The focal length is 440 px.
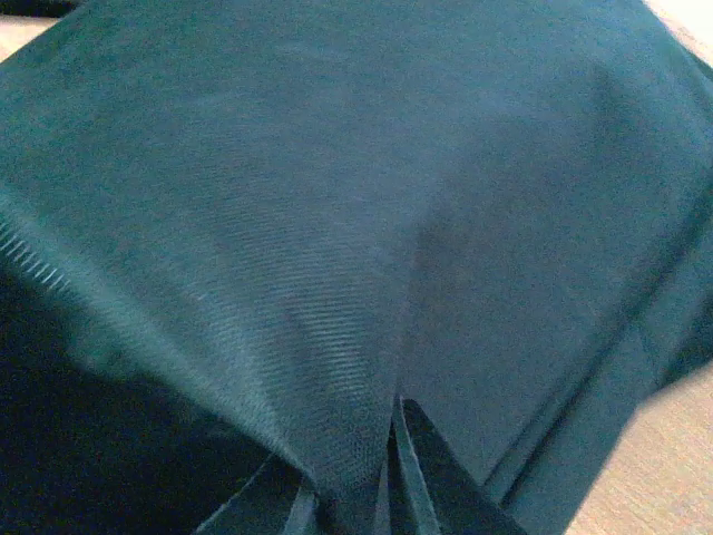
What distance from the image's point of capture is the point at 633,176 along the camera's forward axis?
0.259 metres

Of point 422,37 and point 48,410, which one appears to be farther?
point 422,37

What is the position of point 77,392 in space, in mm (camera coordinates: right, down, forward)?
(-98, 44, 151)

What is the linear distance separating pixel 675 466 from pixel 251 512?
0.935 feet

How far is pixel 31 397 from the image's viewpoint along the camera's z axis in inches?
5.78

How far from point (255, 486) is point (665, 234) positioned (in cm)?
29.7

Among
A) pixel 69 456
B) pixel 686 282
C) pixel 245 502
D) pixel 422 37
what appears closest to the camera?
pixel 245 502

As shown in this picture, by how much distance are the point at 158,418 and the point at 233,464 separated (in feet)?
0.101

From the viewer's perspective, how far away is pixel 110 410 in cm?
15.1

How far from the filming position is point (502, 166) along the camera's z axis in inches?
7.84

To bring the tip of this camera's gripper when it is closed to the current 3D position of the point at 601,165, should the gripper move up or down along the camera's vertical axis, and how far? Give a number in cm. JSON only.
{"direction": "up", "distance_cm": 9.1}

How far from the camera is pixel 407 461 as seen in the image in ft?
0.208

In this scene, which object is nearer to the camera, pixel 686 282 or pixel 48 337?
pixel 48 337

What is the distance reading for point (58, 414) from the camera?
0.147 m

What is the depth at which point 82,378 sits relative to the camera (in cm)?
15.3

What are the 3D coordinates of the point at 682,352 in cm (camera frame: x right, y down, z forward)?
(19.7, 5.2, 26.1)

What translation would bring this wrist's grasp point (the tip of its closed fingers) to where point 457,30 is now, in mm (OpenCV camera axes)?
(49, -153, 123)

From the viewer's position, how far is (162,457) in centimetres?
14.8

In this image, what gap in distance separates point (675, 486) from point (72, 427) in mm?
298

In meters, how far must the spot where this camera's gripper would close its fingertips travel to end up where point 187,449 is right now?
0.087

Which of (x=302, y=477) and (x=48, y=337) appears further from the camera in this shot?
(x=48, y=337)

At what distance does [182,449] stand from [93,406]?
35 millimetres

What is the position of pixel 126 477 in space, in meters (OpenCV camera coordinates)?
(-0.076, 0.070, 0.143)

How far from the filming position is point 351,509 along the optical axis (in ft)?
0.257

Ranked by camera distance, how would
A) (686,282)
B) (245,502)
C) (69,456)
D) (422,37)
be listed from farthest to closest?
(686,282)
(422,37)
(69,456)
(245,502)

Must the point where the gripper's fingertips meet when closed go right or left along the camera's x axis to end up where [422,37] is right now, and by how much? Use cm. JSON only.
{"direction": "right", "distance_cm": 3.1}

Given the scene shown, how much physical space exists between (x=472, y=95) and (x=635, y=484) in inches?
8.90
